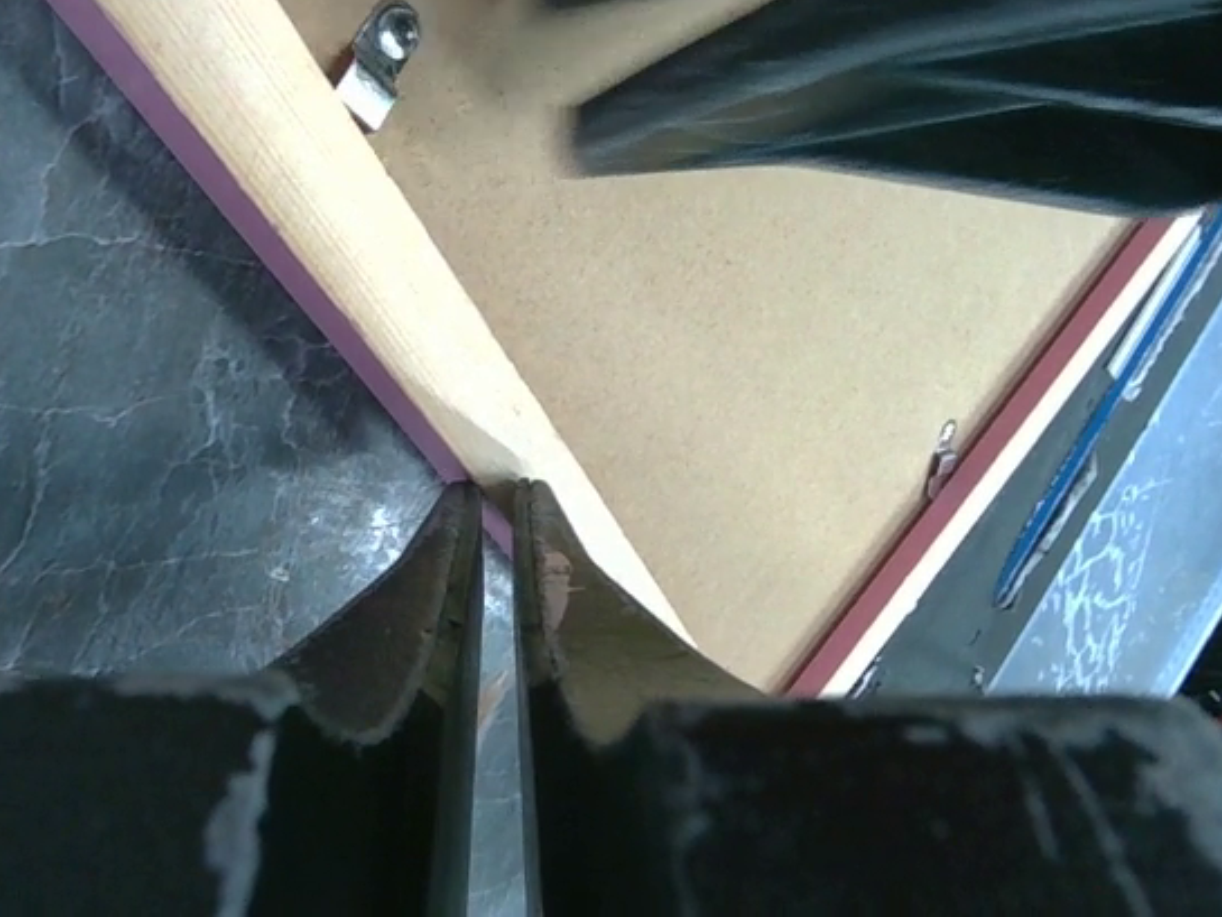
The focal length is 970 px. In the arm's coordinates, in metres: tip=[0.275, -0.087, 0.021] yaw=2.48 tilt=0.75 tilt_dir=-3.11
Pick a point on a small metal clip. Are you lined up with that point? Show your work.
Small metal clip: pixel (368, 70)
Spot straight below the gripper: (435, 460)
Error right in the picture ≈ -0.014 m
Error up in the picture ≈ 0.064 m
Picture right, in the arm's axes = (cos(yaw), sin(yaw)) = (cos(2.48), sin(2.48)) = (-0.789, 0.614)
Picture up, in the arm's axes = (-sin(yaw), cos(yaw)) = (-0.614, -0.789)
Move = error right · picture right + error up · picture up = -0.014 · (-0.789, 0.614) + 0.064 · (-0.614, -0.789) = (-0.028, -0.059) m
Goal = tip + move = (0.275, -0.087) + (-0.028, -0.059) = (0.247, -0.146) m
Length of the move = √((-0.028)² + (-0.059)²) = 0.065 m
Lined up (within 0.02 m)? 0.065 ≥ 0.02, so no
